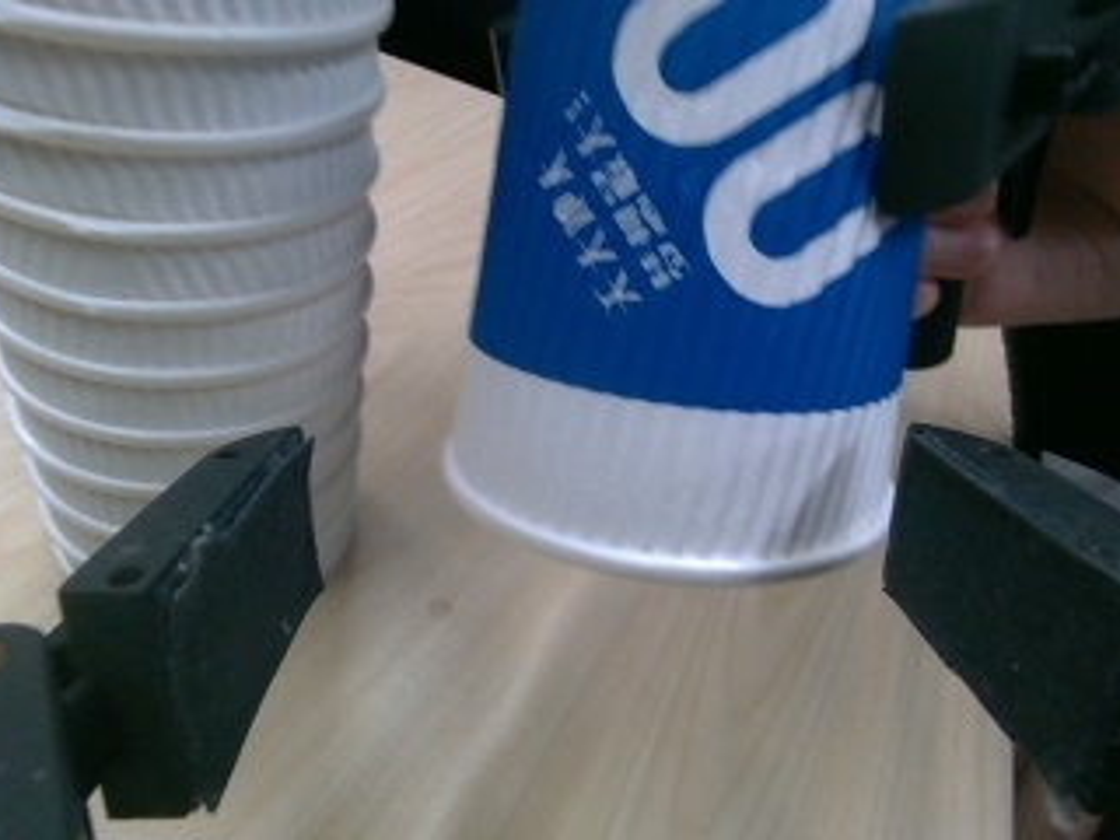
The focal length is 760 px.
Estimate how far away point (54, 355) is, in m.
0.135
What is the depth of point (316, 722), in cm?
17.4
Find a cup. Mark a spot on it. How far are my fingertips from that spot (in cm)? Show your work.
Where the fingertips would meet: pixel (593, 470), depth: about 11.4 cm
Cup: pixel (670, 446), depth: about 10.1 cm
Forward = object depth - fingertip depth = 10.1 - 11.4 = -1.3 cm
Right of the fingertips: about 0.9 cm
Down from the fingertips: about -0.4 cm
Distance = sqrt(forward^2 + right^2 + down^2) = sqrt((-1.3)^2 + 0.9^2 + (-0.4)^2) = 1.6 cm
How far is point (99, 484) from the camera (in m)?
0.154
